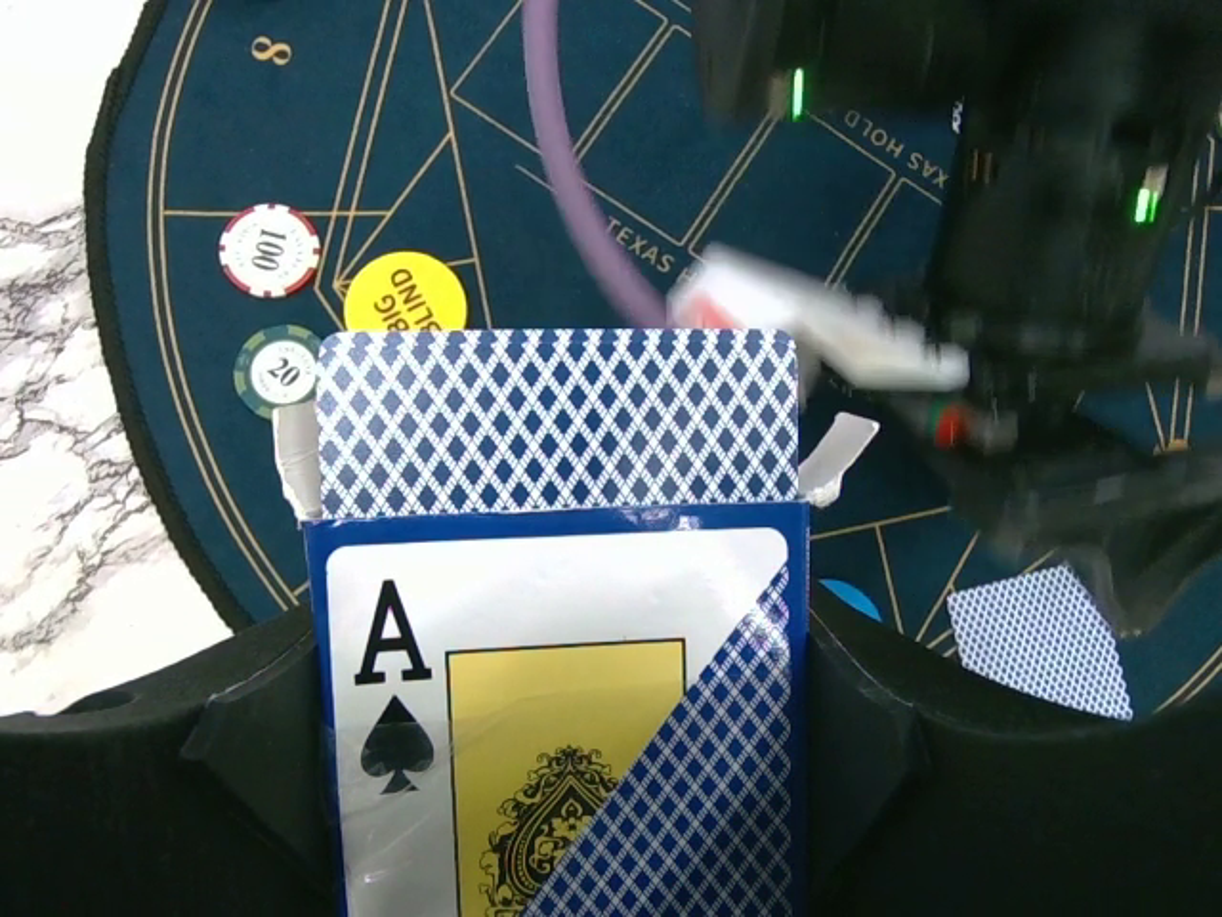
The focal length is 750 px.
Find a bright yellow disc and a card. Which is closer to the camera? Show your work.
Bright yellow disc: at (405, 291), depth ≈ 31.2 cm
Card: at (499, 696), depth ≈ 9.6 cm
Compare the depths: 9.6 < 31.2
Closer: card
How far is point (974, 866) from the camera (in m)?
0.06
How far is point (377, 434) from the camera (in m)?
0.10
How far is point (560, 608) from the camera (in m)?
0.10
